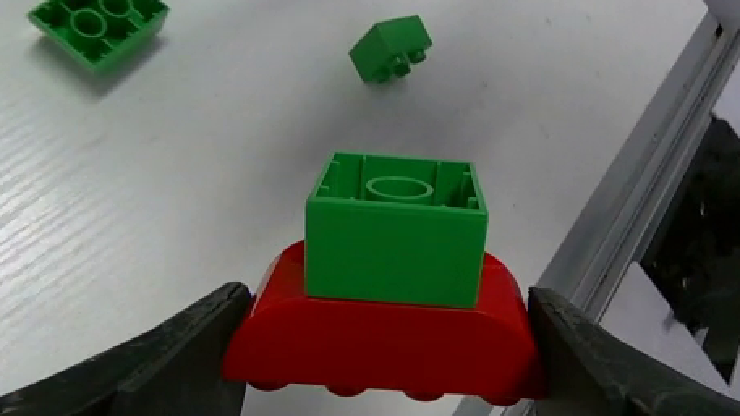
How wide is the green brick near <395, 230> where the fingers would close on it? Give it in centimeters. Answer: 3.1 centimeters, roughly.
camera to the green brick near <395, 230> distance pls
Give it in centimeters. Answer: Approximately 11.0 centimeters.
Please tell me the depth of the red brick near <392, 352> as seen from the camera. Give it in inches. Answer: That's 4.6 inches.
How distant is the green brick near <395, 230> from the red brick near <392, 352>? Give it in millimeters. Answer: My estimate is 23 millimeters.
